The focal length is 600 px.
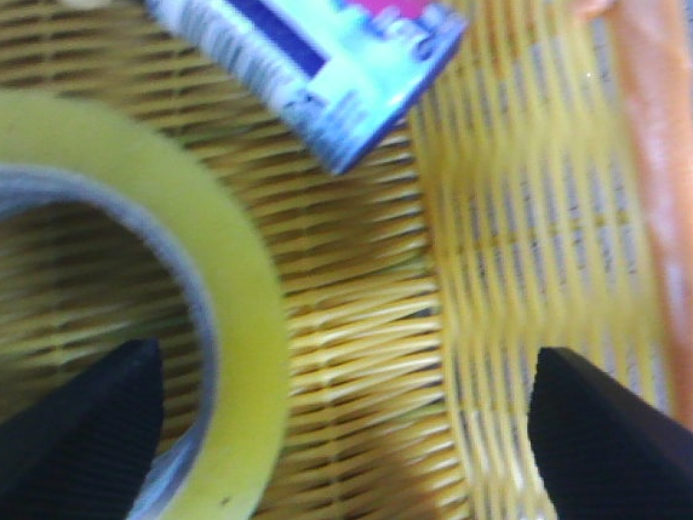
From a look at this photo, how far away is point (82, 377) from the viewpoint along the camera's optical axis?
100 mm

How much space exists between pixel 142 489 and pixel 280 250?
3.38 inches

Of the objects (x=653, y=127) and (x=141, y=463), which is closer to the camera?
(x=141, y=463)

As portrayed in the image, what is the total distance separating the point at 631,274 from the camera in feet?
0.434

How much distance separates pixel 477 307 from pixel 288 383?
0.220 feet

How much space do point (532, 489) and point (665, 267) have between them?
7.1 cm

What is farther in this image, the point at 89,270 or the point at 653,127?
the point at 89,270

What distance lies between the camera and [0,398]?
16.2cm

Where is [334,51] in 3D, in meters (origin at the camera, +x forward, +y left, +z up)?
(0.127, 0.002, 0.045)

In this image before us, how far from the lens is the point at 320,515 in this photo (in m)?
0.172

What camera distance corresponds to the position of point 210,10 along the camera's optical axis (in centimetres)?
13.0

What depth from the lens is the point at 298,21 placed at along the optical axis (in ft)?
0.414

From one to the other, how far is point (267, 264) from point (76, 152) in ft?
0.140

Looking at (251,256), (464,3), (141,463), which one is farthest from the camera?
(464,3)

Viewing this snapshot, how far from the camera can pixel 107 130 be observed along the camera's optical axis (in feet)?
0.384

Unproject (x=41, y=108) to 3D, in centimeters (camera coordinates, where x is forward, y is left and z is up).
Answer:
(11.5, 5.9, 2.9)

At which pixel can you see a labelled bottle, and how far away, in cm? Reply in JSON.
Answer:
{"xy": [318, 36], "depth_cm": 12.7}

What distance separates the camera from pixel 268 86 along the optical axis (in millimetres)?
137
